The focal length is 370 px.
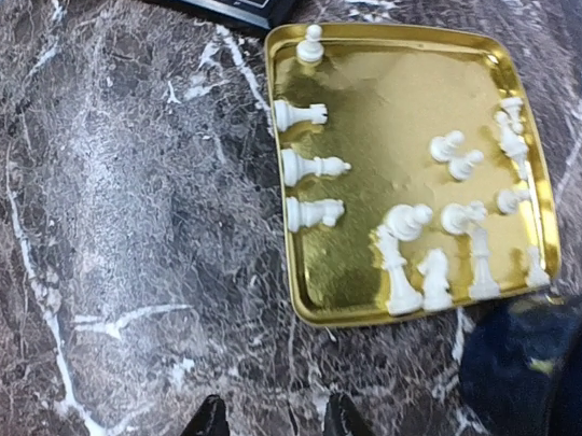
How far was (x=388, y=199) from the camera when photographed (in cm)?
19.9

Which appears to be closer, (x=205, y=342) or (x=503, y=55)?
(x=205, y=342)

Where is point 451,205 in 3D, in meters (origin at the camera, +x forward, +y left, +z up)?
(0.200, -0.092, 0.008)

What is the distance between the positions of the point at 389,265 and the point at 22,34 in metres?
0.308

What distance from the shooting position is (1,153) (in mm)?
192

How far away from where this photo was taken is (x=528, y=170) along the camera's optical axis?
209mm

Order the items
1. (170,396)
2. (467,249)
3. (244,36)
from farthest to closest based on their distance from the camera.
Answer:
(244,36) > (467,249) > (170,396)

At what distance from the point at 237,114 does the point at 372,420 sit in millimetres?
191

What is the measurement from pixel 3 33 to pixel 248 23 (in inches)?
8.11

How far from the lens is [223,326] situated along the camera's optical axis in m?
0.186

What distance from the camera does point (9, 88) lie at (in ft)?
0.657

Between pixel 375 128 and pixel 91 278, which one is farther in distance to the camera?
pixel 375 128

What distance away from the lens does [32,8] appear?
0.214 meters

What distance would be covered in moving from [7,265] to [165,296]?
0.359 feet

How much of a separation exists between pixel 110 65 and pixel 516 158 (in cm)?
27.1

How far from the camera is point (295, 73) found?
21.0cm

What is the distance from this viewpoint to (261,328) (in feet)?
0.614

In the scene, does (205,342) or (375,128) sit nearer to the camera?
(205,342)

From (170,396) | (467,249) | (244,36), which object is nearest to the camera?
(170,396)

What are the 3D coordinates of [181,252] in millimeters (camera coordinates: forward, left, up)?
(191, 58, -18)

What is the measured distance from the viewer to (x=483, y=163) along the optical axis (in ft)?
0.693

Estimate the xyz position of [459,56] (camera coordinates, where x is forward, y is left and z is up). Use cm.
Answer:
(22.4, -11.9, 11.3)

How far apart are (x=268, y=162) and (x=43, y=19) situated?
216mm
